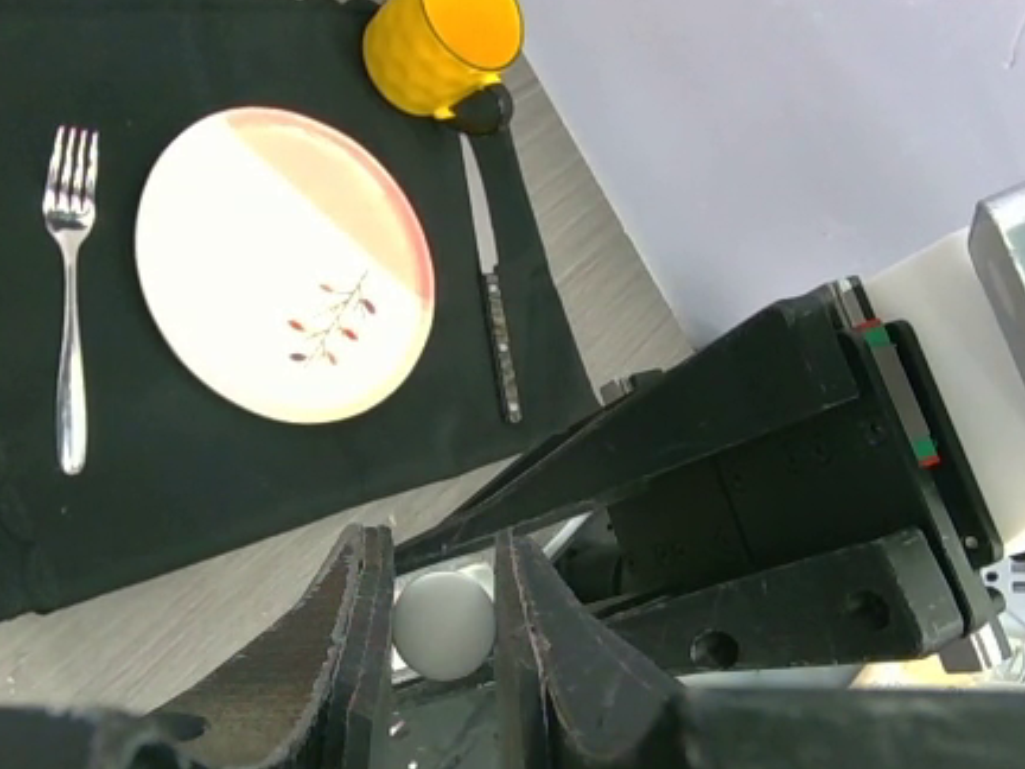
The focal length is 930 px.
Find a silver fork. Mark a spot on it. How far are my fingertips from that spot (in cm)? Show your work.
Where the fingertips would meet: pixel (443, 541), depth ≈ 14.9 cm
Silver fork: pixel (74, 155), depth ≈ 53.7 cm
Forward = object depth - fingertip depth = 53.7 - 14.9 = 38.8 cm
Right of the fingertips ≈ -22.3 cm
Down from the fingertips ≈ -17.6 cm
Distance = sqrt(forward^2 + right^2 + down^2) = sqrt(38.8^2 + (-22.3)^2 + (-17.6)^2) = 48.1 cm
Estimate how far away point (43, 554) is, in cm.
49.1
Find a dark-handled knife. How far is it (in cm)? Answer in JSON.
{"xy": [470, 162], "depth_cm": 71.8}
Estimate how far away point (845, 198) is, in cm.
73.1
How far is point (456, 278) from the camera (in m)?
0.690
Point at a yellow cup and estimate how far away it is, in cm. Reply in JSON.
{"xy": [444, 36], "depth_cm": 62.8}
